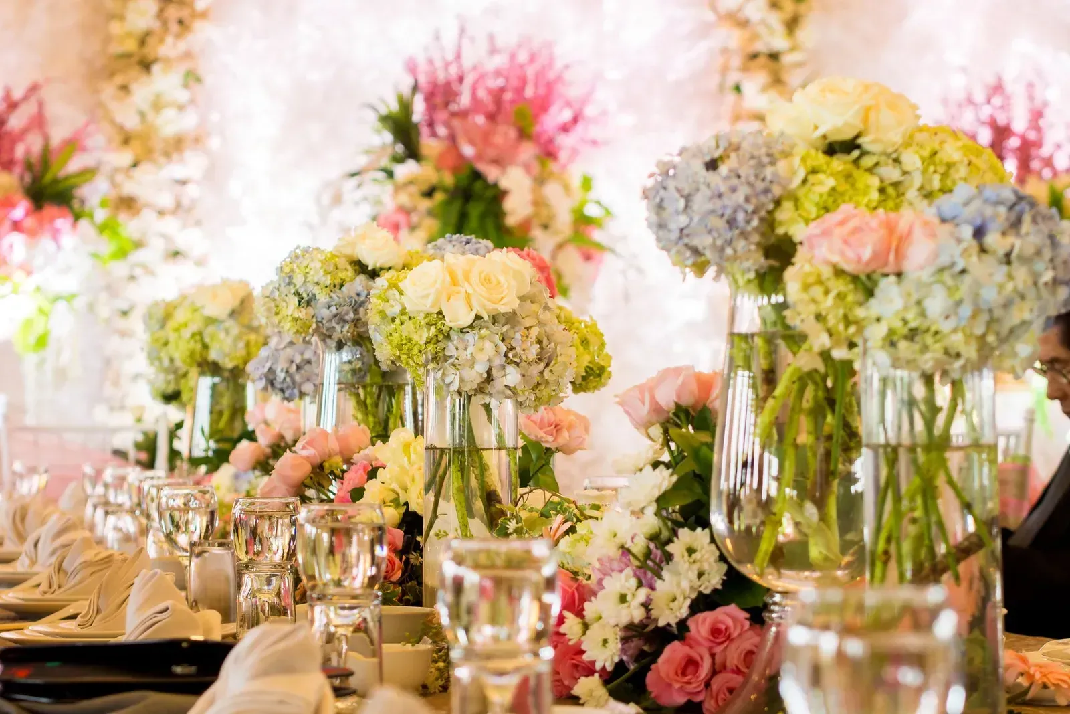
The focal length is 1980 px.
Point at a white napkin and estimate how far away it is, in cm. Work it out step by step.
Pixel: (166, 611)
Endpoints: (130, 599), (222, 634)
Apparent span = sqrt((222 - 130)^2 + (634 - 599)^2) = 98 px
Real span: about 10.2 cm
Distance = focal length * real span / apparent span = 1980 * 10.2 / 98 = 206.1 cm
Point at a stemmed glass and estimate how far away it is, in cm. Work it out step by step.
Pixel: (342, 574)
Endpoints: (338, 503), (345, 666)
Apparent span = sqrt((345 - 338)^2 + (666 - 503)^2) = 163 px
Real span: about 15.1 cm
Distance = focal length * real span / apparent span = 1980 * 15.1 / 163 = 183.4 cm
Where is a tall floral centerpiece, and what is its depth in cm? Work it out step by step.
Pixel: (479, 371)
Endpoints: (431, 587), (485, 243)
Apparent span = sqrt((485 - 431)^2 + (587 - 243)^2) = 348 px
Real span: about 41.4 cm
Distance = focal length * real span / apparent span = 1980 * 41.4 / 348 = 235.6 cm
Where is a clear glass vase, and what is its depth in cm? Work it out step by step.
Pixel: (465, 469)
Endpoints: (433, 601), (475, 396)
Apparent span = sqrt((475 - 433)^2 + (601 - 396)^2) = 209 px
Real span: about 25.1 cm
Distance = focal length * real span / apparent span = 1980 * 25.1 / 209 = 237.8 cm
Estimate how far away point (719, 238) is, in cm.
186.1
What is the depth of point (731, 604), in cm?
198.9
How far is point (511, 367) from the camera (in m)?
2.32
